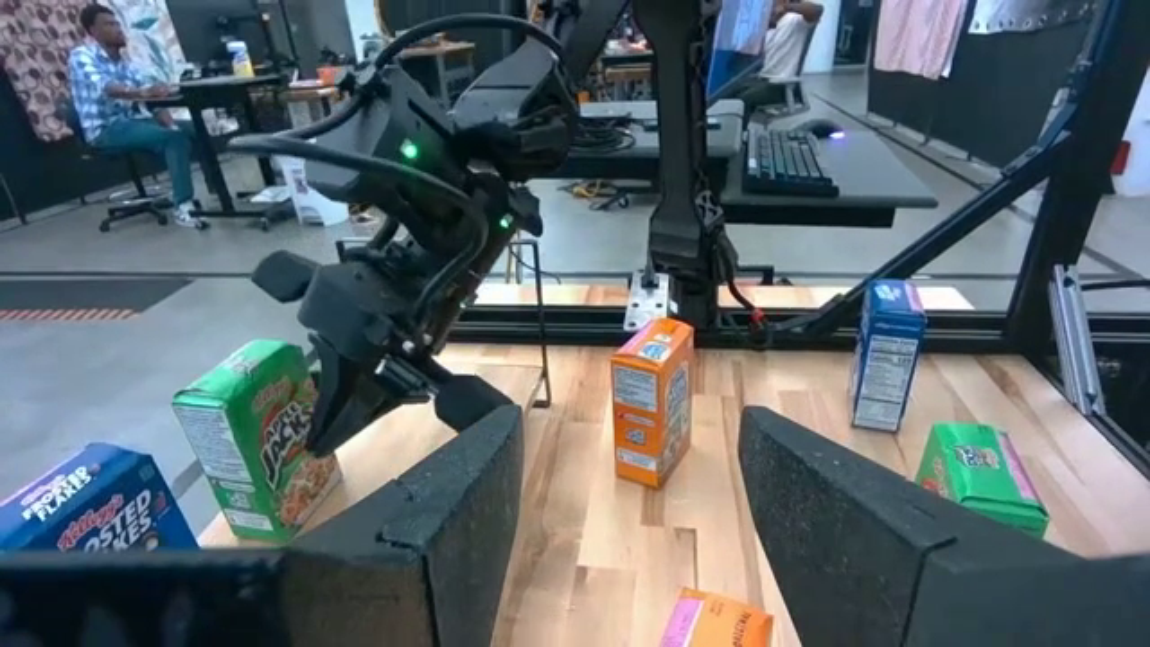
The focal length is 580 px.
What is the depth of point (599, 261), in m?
3.170
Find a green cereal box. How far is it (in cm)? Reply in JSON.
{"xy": [245, 405], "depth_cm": 38.7}
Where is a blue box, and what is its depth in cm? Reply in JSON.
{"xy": [892, 329], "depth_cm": 49.1}
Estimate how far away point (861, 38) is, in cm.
555.3
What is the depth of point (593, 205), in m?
4.015
